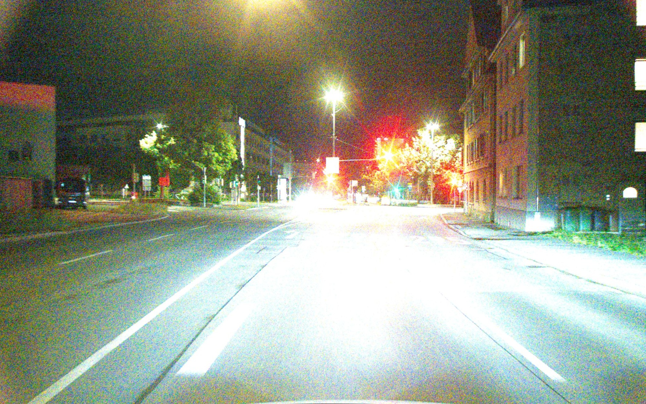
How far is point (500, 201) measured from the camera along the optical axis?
3382cm

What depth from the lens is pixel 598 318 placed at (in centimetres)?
723

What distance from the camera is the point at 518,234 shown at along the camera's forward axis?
23.4 meters

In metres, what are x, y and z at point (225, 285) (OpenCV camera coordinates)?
(-1.77, 1.43, 9.35)

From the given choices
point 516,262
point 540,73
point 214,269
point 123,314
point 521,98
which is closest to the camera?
point 123,314

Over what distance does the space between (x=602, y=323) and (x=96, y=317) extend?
21.0 feet

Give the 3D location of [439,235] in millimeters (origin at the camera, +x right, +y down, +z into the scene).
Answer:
(5030, 1584, 24618)

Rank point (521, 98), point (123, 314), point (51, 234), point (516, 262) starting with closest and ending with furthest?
point (123, 314), point (516, 262), point (51, 234), point (521, 98)

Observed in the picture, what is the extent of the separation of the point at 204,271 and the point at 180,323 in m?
4.51

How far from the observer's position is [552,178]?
1010 inches

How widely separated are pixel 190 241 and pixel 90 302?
10.2 m

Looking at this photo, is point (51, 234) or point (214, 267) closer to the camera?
point (214, 267)

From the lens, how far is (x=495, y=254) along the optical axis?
16057 millimetres

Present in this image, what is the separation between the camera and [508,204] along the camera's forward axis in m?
30.9

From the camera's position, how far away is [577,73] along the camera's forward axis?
83.5 feet

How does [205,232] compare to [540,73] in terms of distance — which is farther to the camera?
[540,73]

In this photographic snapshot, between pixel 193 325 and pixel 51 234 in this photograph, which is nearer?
pixel 193 325

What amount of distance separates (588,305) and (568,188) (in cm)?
1901

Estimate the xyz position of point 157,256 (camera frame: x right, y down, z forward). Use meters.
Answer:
(-4.19, 1.35, 13.35)

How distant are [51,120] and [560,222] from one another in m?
49.6

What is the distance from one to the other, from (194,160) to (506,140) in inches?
1704

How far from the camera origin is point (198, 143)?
65147 mm

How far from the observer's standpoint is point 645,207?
25.1m
